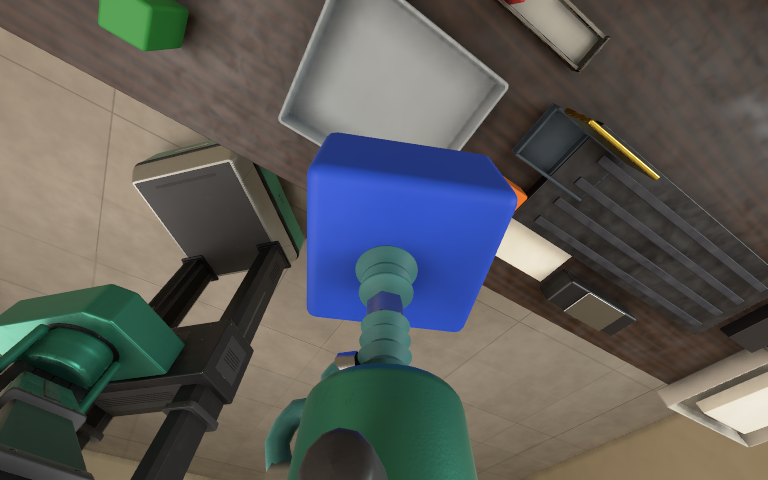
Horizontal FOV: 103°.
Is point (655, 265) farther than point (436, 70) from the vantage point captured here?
Yes

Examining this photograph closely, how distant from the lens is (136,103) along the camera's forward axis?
1217mm

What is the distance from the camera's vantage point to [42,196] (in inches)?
57.46

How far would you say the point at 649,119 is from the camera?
1.634 feet

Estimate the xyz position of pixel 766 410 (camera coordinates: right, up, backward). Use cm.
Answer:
(109.8, -48.9, -89.0)

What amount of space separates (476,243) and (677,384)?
119.6 cm

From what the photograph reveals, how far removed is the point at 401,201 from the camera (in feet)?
0.350

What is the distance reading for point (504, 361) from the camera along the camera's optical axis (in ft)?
6.922

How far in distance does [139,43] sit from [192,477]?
4.398 m

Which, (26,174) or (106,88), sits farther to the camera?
(26,174)

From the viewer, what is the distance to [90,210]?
149.8 centimetres

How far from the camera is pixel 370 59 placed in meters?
0.455

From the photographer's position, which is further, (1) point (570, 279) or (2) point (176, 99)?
(1) point (570, 279)

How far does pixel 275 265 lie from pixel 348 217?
1201 mm

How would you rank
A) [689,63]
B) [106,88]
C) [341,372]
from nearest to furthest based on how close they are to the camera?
[341,372] → [689,63] → [106,88]

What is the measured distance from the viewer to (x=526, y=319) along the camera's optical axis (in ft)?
6.138

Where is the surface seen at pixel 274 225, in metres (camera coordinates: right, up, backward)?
(-0.448, 0.059, -1.269)

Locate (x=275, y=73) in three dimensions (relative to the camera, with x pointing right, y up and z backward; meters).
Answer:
(-0.165, 0.253, -0.471)

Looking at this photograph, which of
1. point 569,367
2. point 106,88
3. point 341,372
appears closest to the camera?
point 341,372

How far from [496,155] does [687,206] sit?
0.364m

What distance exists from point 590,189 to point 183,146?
146.5cm

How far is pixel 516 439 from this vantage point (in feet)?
9.010

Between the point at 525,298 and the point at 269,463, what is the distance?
75.1 centimetres
